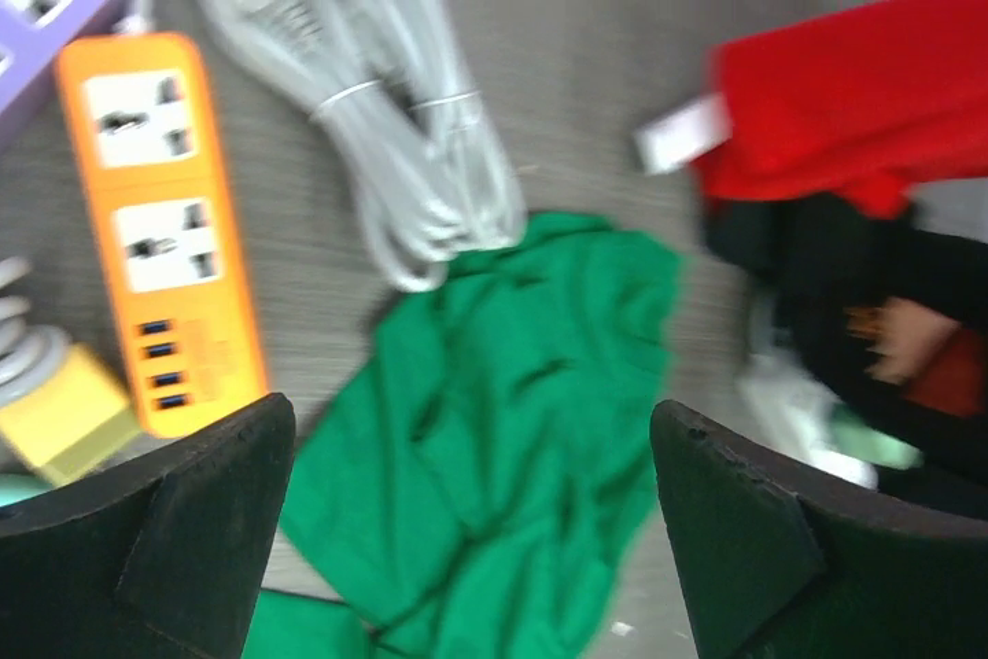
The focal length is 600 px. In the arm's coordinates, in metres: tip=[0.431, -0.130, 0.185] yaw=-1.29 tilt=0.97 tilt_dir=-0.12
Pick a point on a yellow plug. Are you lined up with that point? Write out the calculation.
Yellow plug: pixel (70, 424)
Where the gripper would land if lowered vertically: (308, 365)
Gap right in the picture ≈ -0.098 m
Gap up in the picture ≈ -0.019 m
Picture right, in the arm's axes = (cos(yaw), sin(yaw)) = (cos(-1.29), sin(-1.29)) = (0.277, -0.961)
Picture up, in the arm's axes = (-sin(yaw), cos(yaw)) = (0.961, 0.277)
Move = gap right · picture right + gap up · picture up = -0.098 · (0.277, -0.961) + (-0.019) · (0.961, 0.277) = (-0.045, 0.089) m
New position = tip + move = (0.431, -0.130) + (-0.045, 0.089) = (0.386, -0.041) m
Distance to move = √((-0.045)² + 0.089²) = 0.100 m
Lined up (within 0.02 m)? 0.100 ≥ 0.02, so no
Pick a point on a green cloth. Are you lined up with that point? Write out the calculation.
Green cloth: pixel (469, 494)
Where the gripper would land if lowered vertically: (308, 365)
Gap right in the picture ≈ 0.089 m
Gap up in the picture ≈ -0.077 m
Picture right, in the arm's axes = (cos(yaw), sin(yaw)) = (cos(-1.29), sin(-1.29)) = (0.277, -0.961)
Picture up, in the arm's axes = (-sin(yaw), cos(yaw)) = (0.961, 0.277)
Move = gap right · picture right + gap up · picture up = 0.089 · (0.277, -0.961) + (-0.077) · (0.961, 0.277) = (-0.049, -0.107) m
New position = tip + move = (0.431, -0.130) + (-0.049, -0.107) = (0.382, -0.237) m
Distance to move = √((-0.049)² + (-0.107)²) = 0.118 m
Lined up (within 0.02 m)? 0.118 ≥ 0.02, so no
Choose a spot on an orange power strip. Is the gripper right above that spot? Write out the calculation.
Orange power strip: pixel (135, 85)
Where the gripper would land if lowered vertically: (308, 365)
Gap right in the picture ≈ -0.075 m
Gap up in the picture ≈ 0.111 m
Picture right, in the arm's axes = (cos(yaw), sin(yaw)) = (cos(-1.29), sin(-1.29)) = (0.277, -0.961)
Picture up, in the arm's axes = (-sin(yaw), cos(yaw)) = (0.961, 0.277)
Move = gap right · picture right + gap up · picture up = -0.075 · (0.277, -0.961) + 0.111 · (0.961, 0.277) = (0.086, 0.103) m
New position = tip + move = (0.431, -0.130) + (0.086, 0.103) = (0.517, -0.027) m
Distance to move = √(0.086² + 0.103²) = 0.134 m
Lined up (within 0.02 m)? 0.134 ≥ 0.02, so no
